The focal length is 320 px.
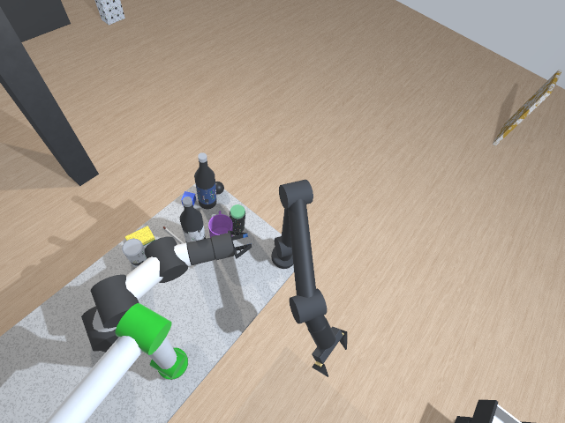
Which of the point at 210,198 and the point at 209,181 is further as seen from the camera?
the point at 210,198

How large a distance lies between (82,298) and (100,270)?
0.353 ft

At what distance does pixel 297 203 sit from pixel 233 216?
34.4 centimetres

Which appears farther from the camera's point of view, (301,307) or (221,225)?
(221,225)

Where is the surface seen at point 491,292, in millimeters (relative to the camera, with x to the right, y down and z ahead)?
(1519, 588, 2313)

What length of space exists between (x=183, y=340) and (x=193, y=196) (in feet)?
1.823

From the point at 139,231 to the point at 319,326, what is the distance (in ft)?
2.530

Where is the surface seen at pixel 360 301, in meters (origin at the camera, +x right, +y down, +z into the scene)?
(0.525, 0.609, 2.138)

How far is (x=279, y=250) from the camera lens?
1.151 meters

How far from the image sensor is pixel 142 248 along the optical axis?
3.609ft

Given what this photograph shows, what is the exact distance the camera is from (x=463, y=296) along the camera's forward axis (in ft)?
7.431

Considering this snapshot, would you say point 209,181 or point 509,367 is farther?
point 509,367

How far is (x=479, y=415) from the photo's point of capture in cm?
144.7

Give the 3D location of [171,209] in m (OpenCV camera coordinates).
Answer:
(-0.459, -0.009, 1.318)

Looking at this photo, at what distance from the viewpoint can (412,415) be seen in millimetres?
1841

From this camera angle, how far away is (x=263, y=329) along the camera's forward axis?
1.963m

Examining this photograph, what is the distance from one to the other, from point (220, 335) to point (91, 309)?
41.0 cm

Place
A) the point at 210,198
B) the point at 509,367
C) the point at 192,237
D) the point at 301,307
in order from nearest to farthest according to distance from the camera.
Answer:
the point at 301,307 < the point at 192,237 < the point at 210,198 < the point at 509,367

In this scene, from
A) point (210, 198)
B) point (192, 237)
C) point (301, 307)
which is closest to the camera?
point (301, 307)

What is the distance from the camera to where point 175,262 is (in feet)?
3.138

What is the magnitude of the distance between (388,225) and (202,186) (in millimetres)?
1723

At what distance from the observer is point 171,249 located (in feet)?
3.206

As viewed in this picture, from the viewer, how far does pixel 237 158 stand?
260.0cm
